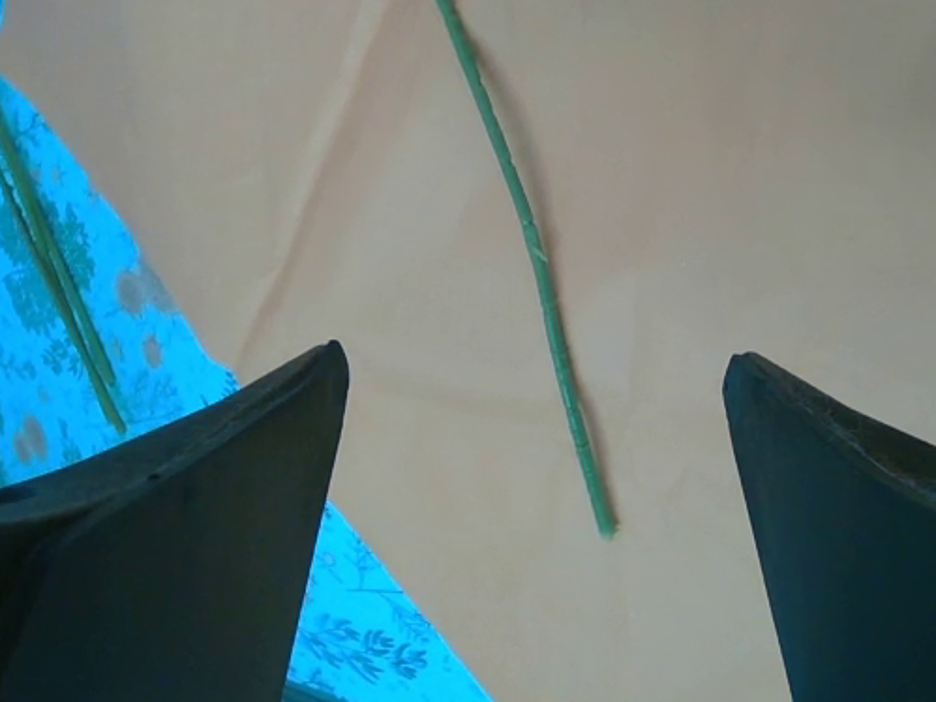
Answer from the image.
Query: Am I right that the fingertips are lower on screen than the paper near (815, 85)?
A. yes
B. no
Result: A
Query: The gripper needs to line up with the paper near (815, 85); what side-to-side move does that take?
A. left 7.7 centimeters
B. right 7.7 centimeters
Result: B
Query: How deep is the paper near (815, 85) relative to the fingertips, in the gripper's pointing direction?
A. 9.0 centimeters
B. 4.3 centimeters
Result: A
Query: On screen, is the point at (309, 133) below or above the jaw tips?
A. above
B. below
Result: A
